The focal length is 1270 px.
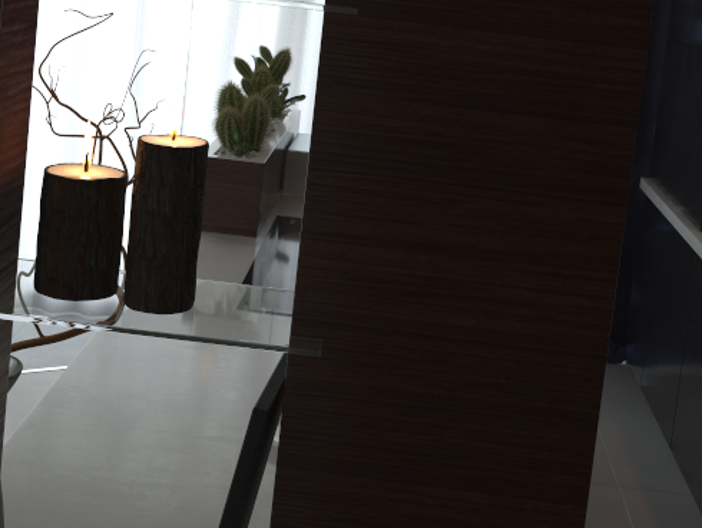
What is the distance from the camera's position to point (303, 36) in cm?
505

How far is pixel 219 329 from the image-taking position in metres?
1.12

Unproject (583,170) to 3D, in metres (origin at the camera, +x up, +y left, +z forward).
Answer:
(0.08, -0.20, 1.07)

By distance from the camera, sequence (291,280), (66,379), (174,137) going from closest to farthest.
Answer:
(174,137)
(66,379)
(291,280)

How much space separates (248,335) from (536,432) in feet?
0.87

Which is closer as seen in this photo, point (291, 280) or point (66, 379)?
point (66, 379)

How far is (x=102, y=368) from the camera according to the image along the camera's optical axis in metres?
2.39

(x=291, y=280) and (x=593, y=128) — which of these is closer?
(x=593, y=128)

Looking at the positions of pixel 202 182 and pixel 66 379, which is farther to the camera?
pixel 66 379

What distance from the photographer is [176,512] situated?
189 cm

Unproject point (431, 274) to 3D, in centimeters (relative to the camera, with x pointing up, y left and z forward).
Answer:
(-1, -7, 110)

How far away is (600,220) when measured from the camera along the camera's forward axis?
108 cm

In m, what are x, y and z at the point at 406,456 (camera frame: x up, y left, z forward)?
(-0.17, -0.05, 1.15)

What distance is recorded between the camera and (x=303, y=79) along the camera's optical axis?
5095 mm

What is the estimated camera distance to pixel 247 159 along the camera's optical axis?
11.1 ft

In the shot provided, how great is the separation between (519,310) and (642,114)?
406 cm

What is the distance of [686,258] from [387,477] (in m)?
3.28

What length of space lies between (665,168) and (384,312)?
3.77 m

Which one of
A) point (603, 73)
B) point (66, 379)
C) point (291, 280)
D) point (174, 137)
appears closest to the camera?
point (603, 73)

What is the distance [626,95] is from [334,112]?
248 mm

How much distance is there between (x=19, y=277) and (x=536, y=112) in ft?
1.66

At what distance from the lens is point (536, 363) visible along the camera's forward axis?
1119 millimetres

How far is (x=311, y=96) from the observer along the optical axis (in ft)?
16.7
